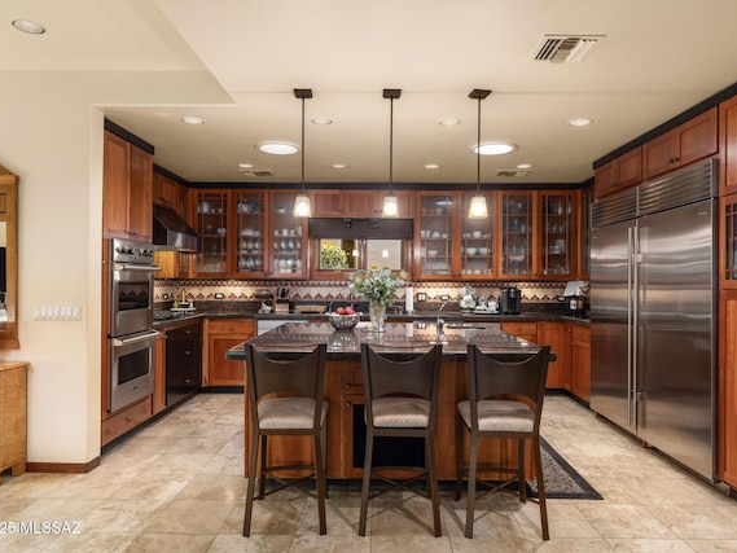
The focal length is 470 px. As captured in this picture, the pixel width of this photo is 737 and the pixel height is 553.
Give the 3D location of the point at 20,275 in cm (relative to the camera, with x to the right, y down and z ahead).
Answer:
(-242, -1, 332)

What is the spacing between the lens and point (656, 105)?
3.24 m

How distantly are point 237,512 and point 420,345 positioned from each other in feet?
4.71

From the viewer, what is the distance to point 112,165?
3685 millimetres

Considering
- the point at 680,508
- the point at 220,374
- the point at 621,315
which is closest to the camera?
the point at 680,508

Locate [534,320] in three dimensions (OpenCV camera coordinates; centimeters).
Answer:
(197, 52, 551)

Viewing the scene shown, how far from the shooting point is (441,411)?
2904 mm

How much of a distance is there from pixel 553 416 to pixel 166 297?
476 cm

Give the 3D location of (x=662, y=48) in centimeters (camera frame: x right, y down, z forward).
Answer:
(157, -121, 245)

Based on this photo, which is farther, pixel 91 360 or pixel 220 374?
pixel 220 374

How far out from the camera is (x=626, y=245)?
3.95m

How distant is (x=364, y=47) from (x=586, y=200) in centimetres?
429

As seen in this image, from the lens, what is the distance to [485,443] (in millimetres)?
2933

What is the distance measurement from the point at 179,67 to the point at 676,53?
3079 mm

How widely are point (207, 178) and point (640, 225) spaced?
15.5ft

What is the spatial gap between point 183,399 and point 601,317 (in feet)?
14.4

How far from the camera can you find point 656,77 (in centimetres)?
279

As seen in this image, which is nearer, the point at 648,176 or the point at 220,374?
the point at 648,176

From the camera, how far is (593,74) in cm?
277

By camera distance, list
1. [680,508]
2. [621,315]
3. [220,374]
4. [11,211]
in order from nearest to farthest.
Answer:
[680,508] → [11,211] → [621,315] → [220,374]

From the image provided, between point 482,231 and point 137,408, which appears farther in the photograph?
point 482,231

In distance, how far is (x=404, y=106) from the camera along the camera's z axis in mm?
3330

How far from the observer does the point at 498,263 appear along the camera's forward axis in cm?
597
